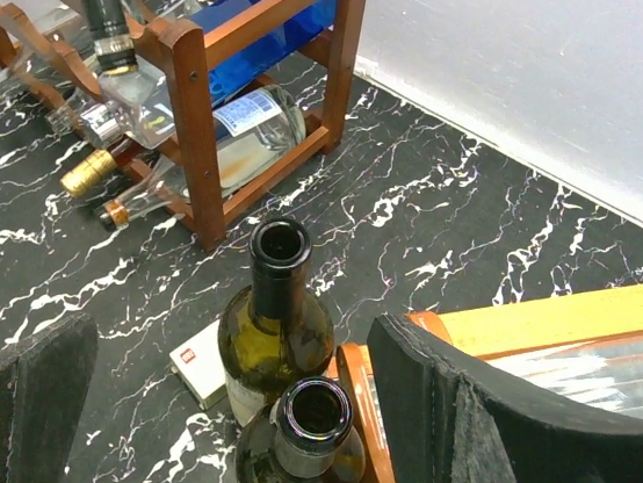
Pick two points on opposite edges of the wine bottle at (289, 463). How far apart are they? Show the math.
Real size ≈ 7.3 cm
Edges: (237, 477), (361, 444)
Size in pixels = √((361 − 237)² + (477 − 444)²) = 128 px
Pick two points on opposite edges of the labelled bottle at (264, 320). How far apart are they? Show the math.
Real size ≈ 6.7 cm
Edges: (218, 332), (323, 305)
Size in pixels = √((323 − 218)² + (332 − 305)²) = 108 px
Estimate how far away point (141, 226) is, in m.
0.59
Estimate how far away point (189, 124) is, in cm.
40.2
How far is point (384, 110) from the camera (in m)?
0.68
